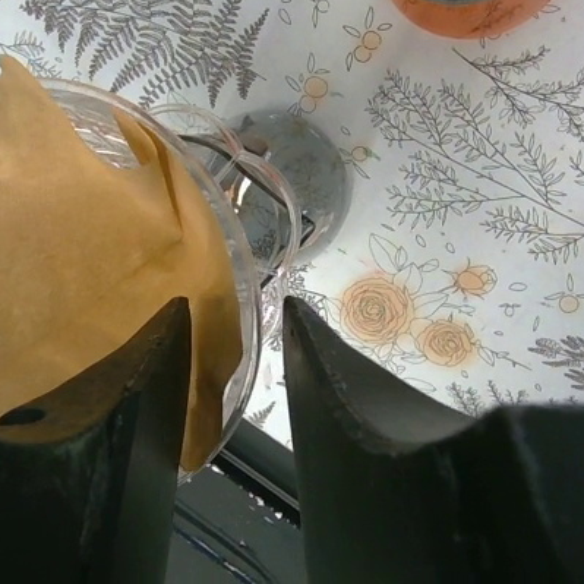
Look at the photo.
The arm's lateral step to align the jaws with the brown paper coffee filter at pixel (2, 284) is 6.2 centimeters to the left.
